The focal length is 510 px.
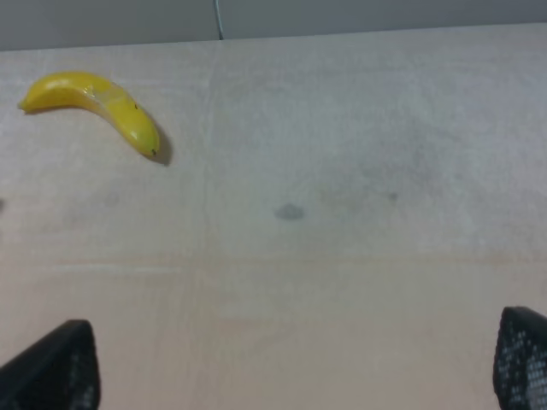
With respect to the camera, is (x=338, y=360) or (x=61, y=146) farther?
(x=61, y=146)

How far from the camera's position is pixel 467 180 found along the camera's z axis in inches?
18.33

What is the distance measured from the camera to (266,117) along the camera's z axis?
21.29 inches

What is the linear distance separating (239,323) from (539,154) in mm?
319

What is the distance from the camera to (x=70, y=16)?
577 mm

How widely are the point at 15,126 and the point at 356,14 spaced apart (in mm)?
399

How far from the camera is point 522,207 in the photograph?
1.444 ft

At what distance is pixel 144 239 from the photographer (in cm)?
44.1

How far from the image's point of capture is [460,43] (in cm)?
61.0

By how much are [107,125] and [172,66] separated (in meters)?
0.119

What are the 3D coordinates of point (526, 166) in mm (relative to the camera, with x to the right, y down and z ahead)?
(231, -38, 472)

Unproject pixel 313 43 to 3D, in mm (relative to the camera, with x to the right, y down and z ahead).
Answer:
(50, -198, 624)

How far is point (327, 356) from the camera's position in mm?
362

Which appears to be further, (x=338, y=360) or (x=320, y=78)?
(x=320, y=78)

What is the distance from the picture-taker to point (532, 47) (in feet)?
1.948

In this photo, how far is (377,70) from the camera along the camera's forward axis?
586mm

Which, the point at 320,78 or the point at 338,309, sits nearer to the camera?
the point at 338,309

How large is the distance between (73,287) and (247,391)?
16.8 centimetres

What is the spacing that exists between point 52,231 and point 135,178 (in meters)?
0.086

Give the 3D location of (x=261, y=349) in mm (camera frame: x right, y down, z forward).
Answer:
(-7, 101, 369)

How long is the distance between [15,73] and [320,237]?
412 millimetres
